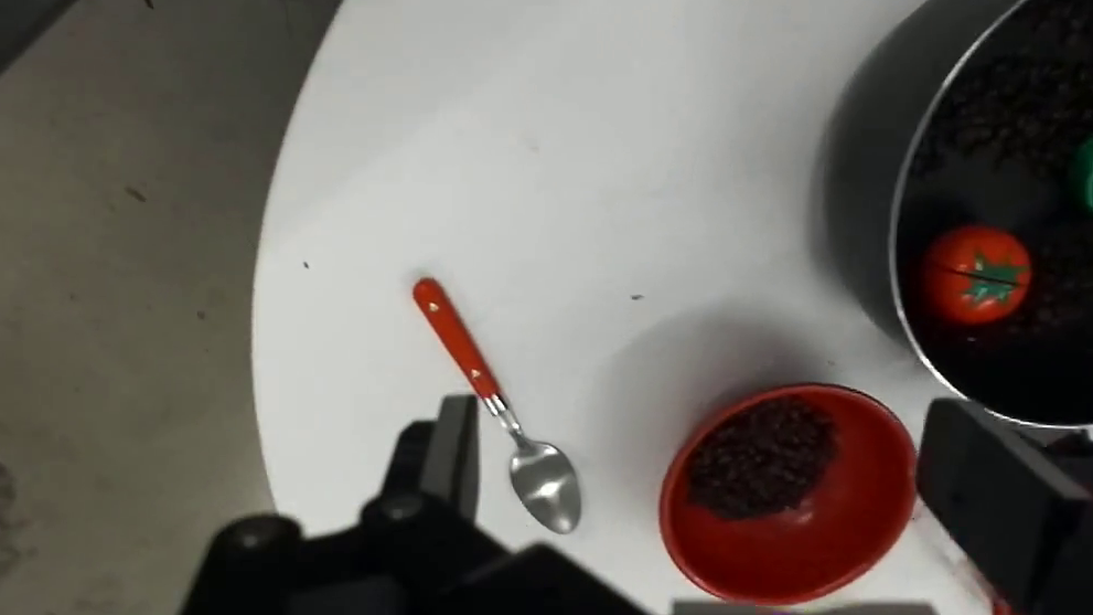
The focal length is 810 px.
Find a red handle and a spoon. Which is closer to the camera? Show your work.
Red handle: pixel (434, 303), depth ≈ 47.7 cm
Spoon: pixel (540, 468), depth ≈ 53.0 cm
Comparison: 47.7 < 53.0
Closer to the camera: red handle
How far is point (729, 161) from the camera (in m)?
0.47
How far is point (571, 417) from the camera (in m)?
0.52
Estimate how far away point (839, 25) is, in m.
0.44
